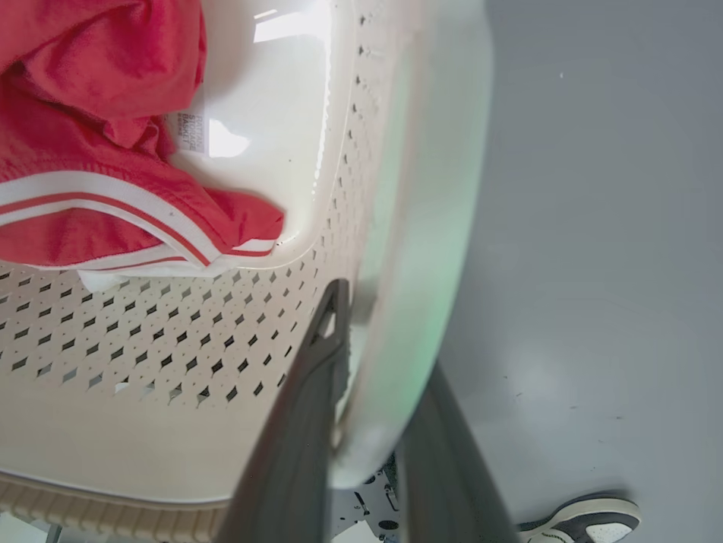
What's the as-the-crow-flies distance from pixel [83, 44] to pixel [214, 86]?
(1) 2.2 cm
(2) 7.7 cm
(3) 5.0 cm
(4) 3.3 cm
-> 2
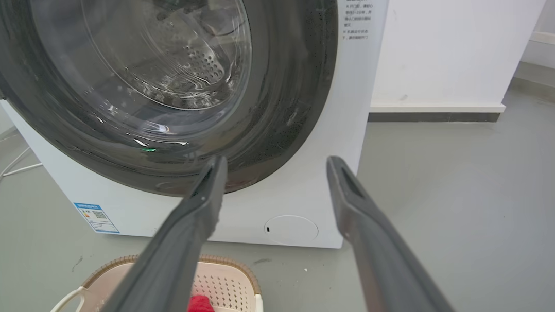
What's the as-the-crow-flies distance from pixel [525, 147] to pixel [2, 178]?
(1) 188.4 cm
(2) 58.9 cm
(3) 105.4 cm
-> 1
